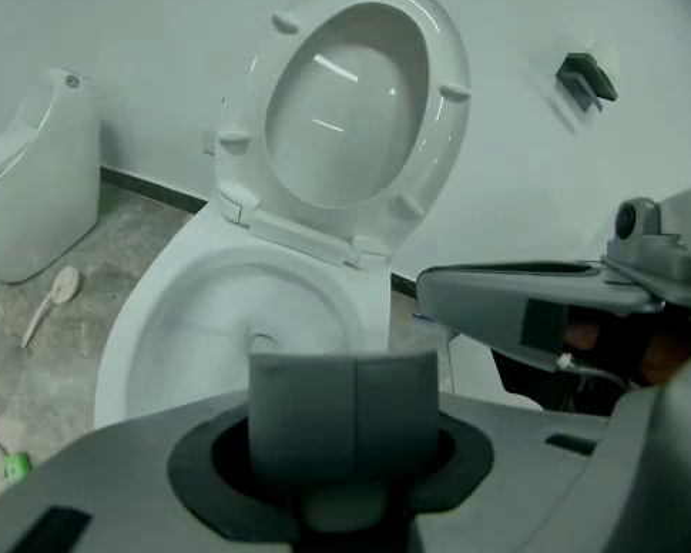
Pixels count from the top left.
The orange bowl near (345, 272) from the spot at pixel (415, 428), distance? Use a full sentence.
There isn't an orange bowl in this view.
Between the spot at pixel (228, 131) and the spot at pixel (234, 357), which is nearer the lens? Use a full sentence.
Of the two, the spot at pixel (234, 357) and the spot at pixel (228, 131), the one nearest the camera is the spot at pixel (228, 131).
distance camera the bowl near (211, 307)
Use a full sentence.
Relative to the camera, the bowl near (211, 307) sits at a depth of 36.8 centimetres.
